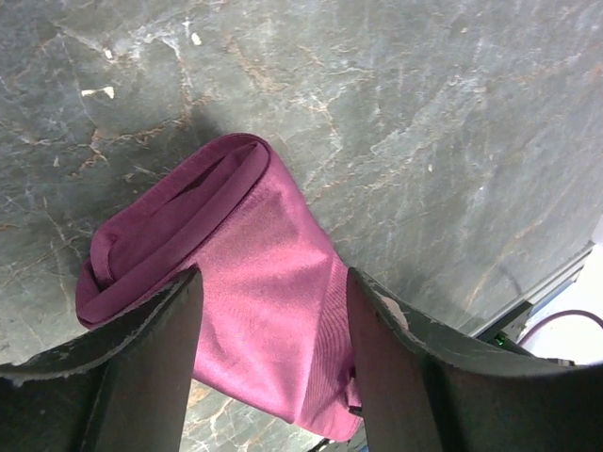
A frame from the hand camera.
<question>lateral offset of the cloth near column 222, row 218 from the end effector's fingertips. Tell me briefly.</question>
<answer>Roughly 0.6 inches to the left.</answer>
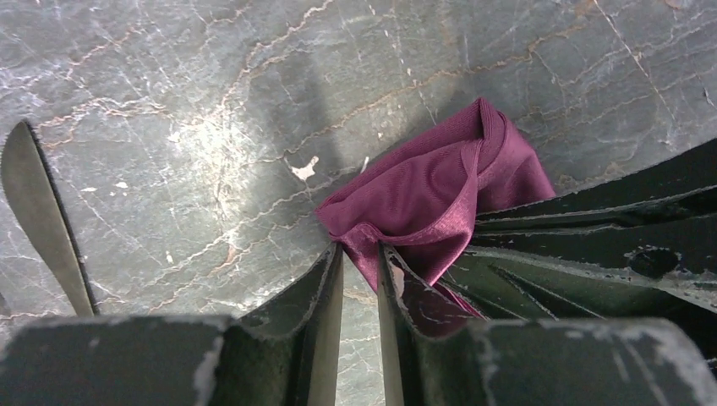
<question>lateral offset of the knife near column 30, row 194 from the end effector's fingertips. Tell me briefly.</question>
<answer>Roughly 4.4 inches to the left.</answer>
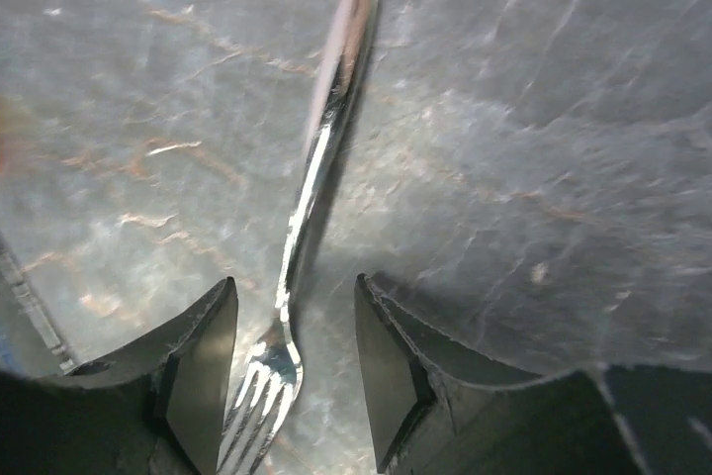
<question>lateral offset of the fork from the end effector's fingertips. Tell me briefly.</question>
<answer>Roughly 0.5 inches to the left.</answer>
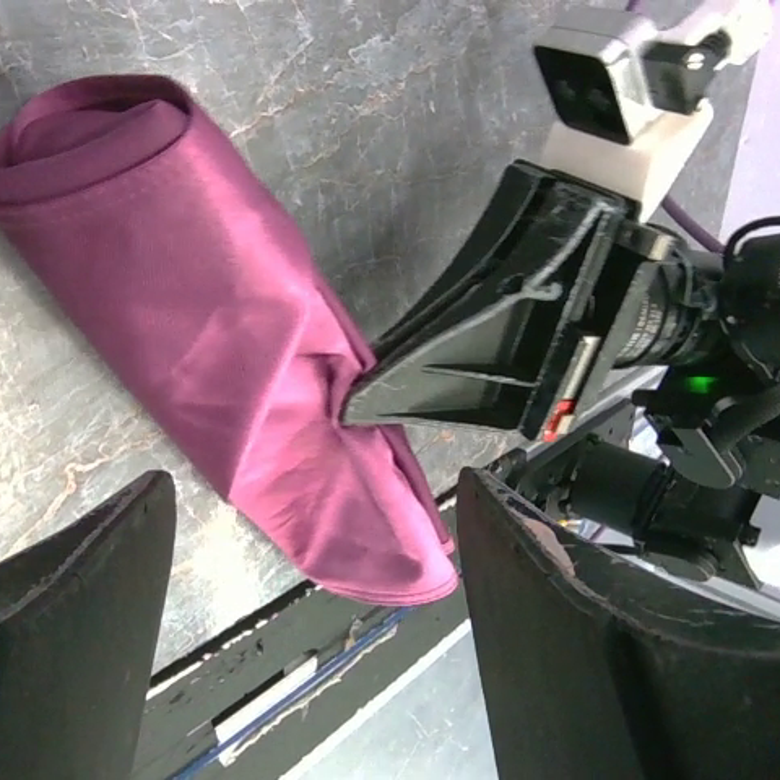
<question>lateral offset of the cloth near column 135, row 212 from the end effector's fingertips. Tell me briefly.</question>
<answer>Roughly 1.9 inches to the left.</answer>
